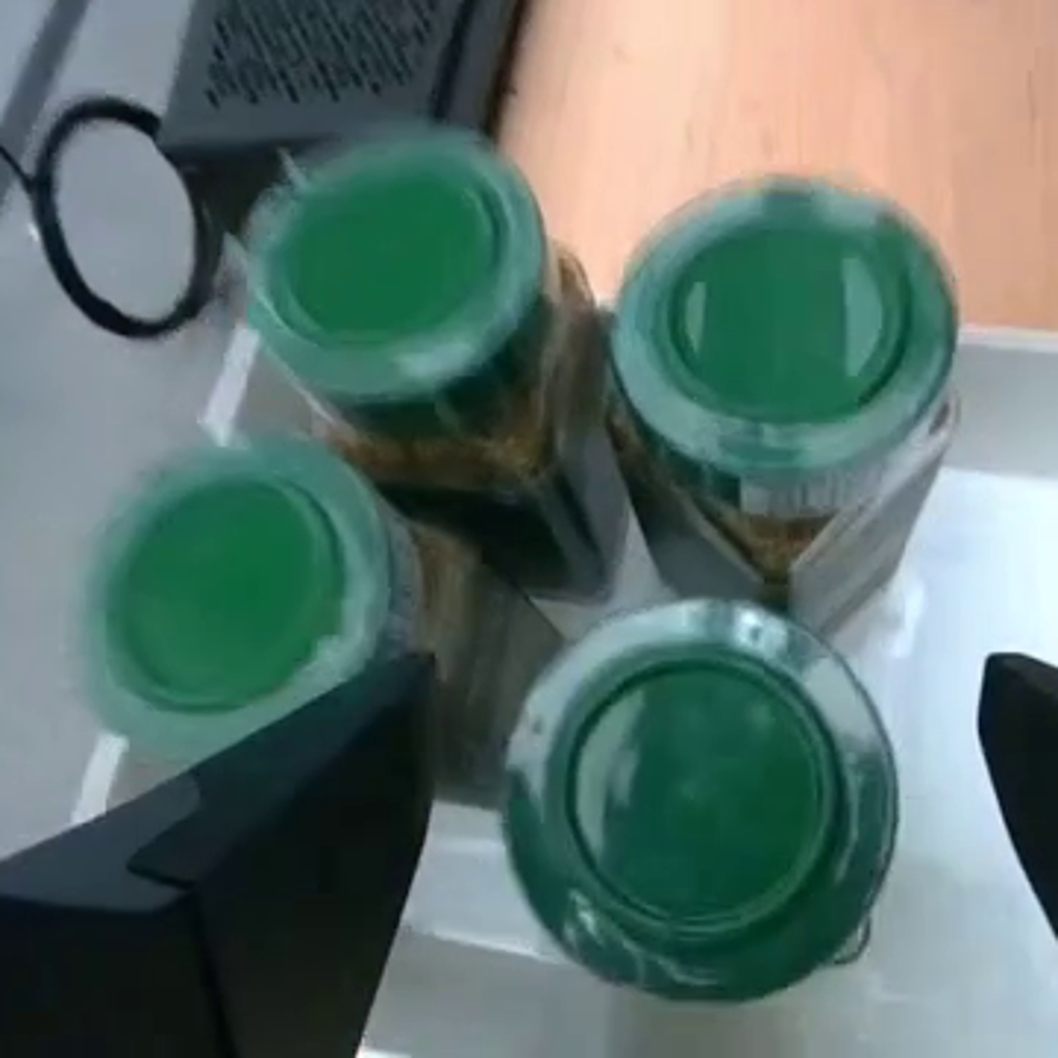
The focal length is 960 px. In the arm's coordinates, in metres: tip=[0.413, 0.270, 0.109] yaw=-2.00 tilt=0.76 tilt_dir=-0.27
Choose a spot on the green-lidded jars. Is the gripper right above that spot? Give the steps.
Green-lidded jars: at (695, 771)
Spot straight below the gripper: (718, 705)
Gap right in the image: about -0.002 m
Gap up in the image: about -0.008 m
Image right, in the arm's axes = (cos(yaw), sin(yaw)) = (cos(-2.00), sin(-2.00)) = (-0.416, -0.909)
Image up, in the arm's axes = (-sin(yaw), cos(yaw)) = (0.909, -0.416)
Move = gap right * image right + gap up * image up = -0.002 * (-0.416, -0.909) + (-0.008) * (0.909, -0.416) = (-0.006, 0.005) m
Target = tip + move = (0.413, 0.270) + (-0.006, 0.005) = (0.407, 0.275) m
Length of the move = sqrt((-0.006)^2 + 0.005^2) = 0.008 m
Lined up (within 0.02 m)? 0.008 < 0.02, so yes
